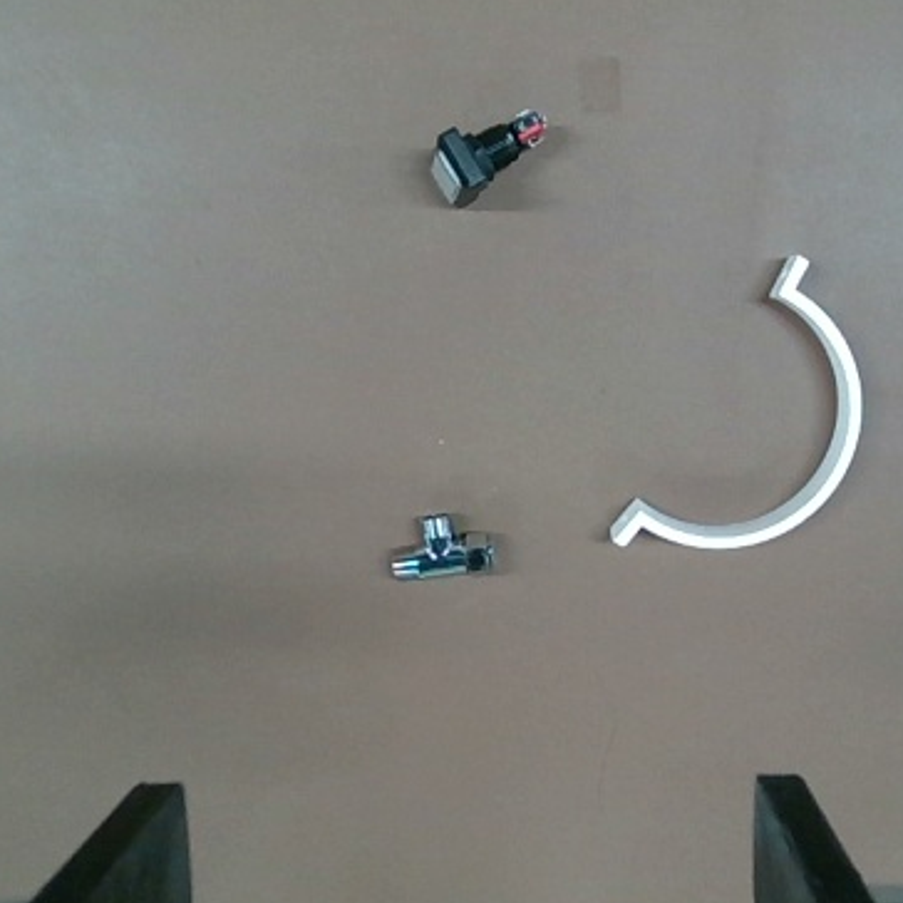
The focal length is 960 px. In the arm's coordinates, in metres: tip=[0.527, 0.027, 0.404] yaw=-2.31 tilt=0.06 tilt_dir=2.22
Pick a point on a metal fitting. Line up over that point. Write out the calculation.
Metal fitting: at (445, 556)
Spot straight below the gripper: (526, 440)
Error right in the image ≈ -0.048 m
Error up in the image ≈ -0.064 m
Image right, in the arm's axes = (cos(yaw), sin(yaw)) = (cos(-2.31), sin(-2.31)) = (-0.674, -0.739)
Image up, in the arm's axes = (-sin(yaw), cos(yaw)) = (0.739, -0.674)
Move = error right * image right + error up * image up = -0.048 * (-0.674, -0.739) + (-0.064) * (0.739, -0.674) = (-0.015, 0.079) m
New position = tip + move = (0.527, 0.027) + (-0.015, 0.079) = (0.512, 0.106) m
Length of the move = sqrt((-0.015)^2 + 0.079^2) = 0.080 m
Lined up to begin with (within 0.02 m)? 0.080 >= 0.02, so no
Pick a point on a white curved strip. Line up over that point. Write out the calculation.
White curved strip: at (847, 437)
Spot straight below the gripper: (526, 440)
Error right in the image ≈ 0.186 m
Error up in the image ≈ -0.001 m
Image right, in the arm's axes = (cos(yaw), sin(yaw)) = (cos(-2.31), sin(-2.31)) = (-0.674, -0.739)
Image up, in the arm's axes = (-sin(yaw), cos(yaw)) = (0.739, -0.674)
Move = error right * image right + error up * image up = 0.186 * (-0.674, -0.739) + (-0.001) * (0.739, -0.674) = (-0.126, -0.137) m
New position = tip + move = (0.527, 0.027) + (-0.126, -0.137) = (0.401, -0.110) m
Length of the move = sqrt((-0.126)^2 + (-0.137)^2) = 0.186 m
Lined up to begin with (within 0.02 m)? 0.186 >= 0.02, so no
